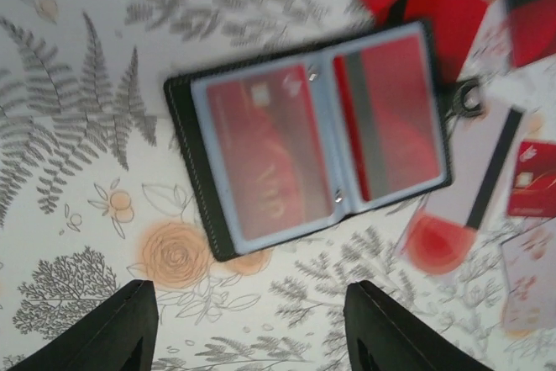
Operator: From the wrist cam's point of view, where is the card holder at [310, 130] relative to the gripper's aim, horizontally and vertically, in metres?
Robot: 0.031 m to the right / 0.006 m up.
Operator: Could you estimate how far the red credit card at [542, 189] is from the fingertips of the gripper, in metres?
Robot: 0.262 m.
Operator: Along the tool's pointing axis, how far past the tip is the card holder at [310, 130], in metres?
Robot: 0.116 m.
